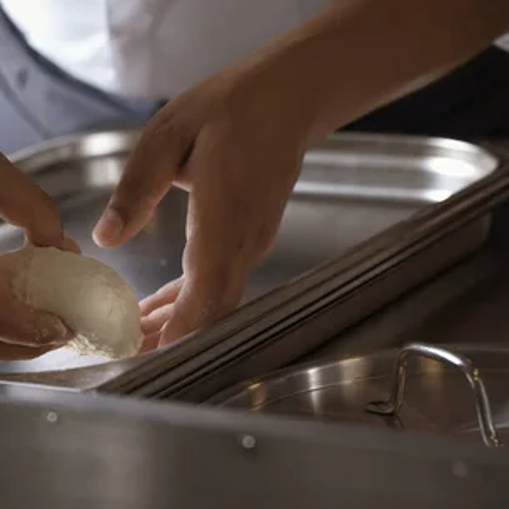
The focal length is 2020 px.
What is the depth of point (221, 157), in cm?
114.1
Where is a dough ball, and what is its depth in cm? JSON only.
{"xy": [79, 299], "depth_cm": 112.1}
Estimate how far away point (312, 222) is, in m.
1.47
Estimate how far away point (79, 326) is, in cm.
112.7
